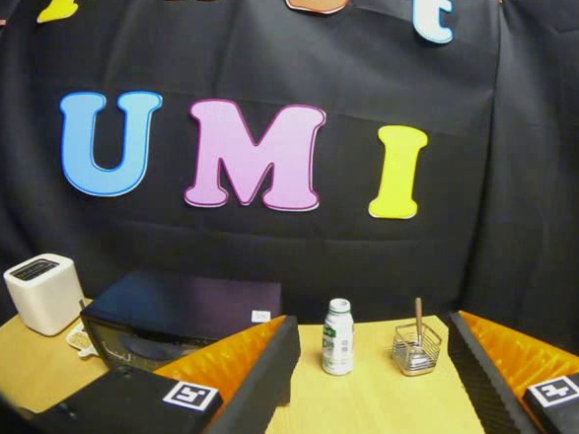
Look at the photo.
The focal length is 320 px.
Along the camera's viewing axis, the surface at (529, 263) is 91.1cm out.
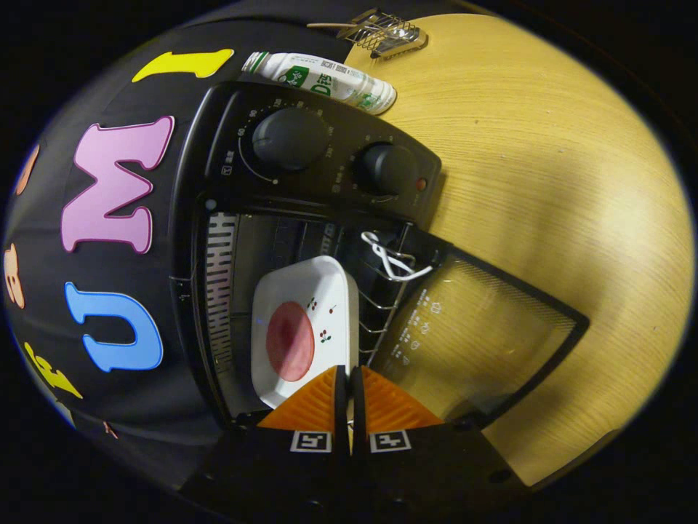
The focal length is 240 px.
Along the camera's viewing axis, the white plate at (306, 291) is 20.4cm out.
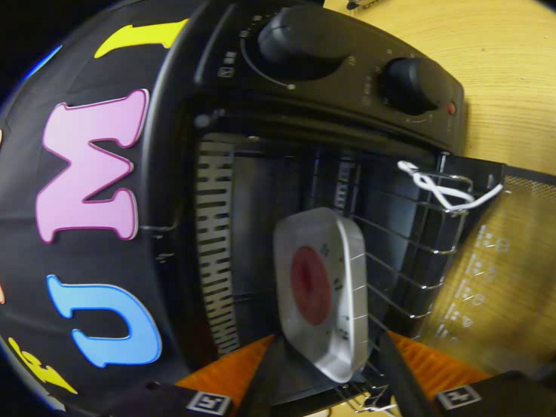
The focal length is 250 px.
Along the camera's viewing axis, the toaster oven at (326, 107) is 9.2cm out.
